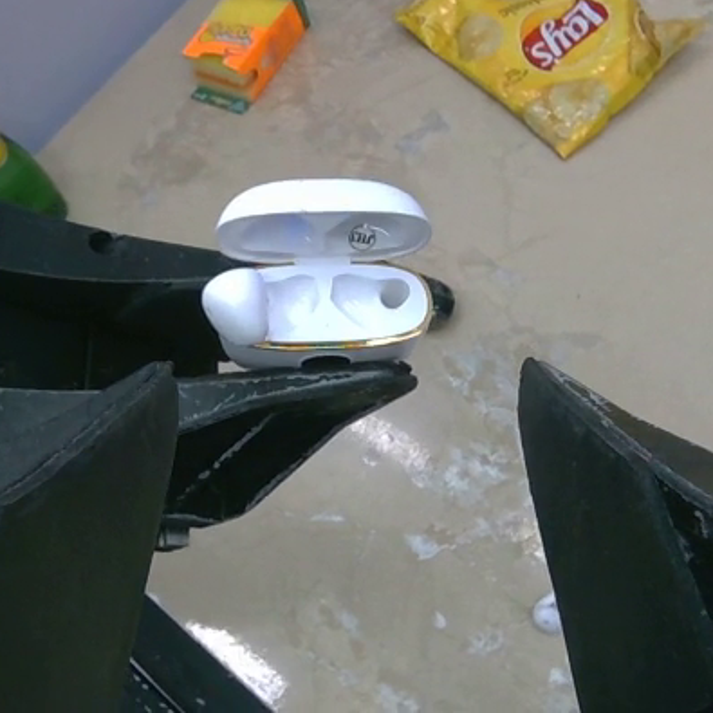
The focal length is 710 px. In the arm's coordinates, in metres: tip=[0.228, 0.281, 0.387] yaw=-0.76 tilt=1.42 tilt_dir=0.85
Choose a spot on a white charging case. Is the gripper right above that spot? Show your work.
White charging case: at (320, 302)
Going straight down, the gripper lands at: (468, 607)
Offset right in the image ≈ -0.009 m
Offset up in the image ≈ 0.026 m
Image right, in the arm's axes = (cos(yaw), sin(yaw)) = (cos(-0.76), sin(-0.76)) = (0.725, -0.689)
Image up, in the arm's axes = (-sin(yaw), cos(yaw)) = (0.689, 0.725)
Move = offset right × image right + offset up × image up = -0.009 × (0.725, -0.689) + 0.026 × (0.689, 0.725) = (0.011, 0.025) m
Target = tip + move = (0.228, 0.281) + (0.011, 0.025) = (0.239, 0.306) m
Length of the move = √(0.011² + 0.025²) = 0.027 m
Lined up (within 0.02 m)? 0.027 ≥ 0.02, so no
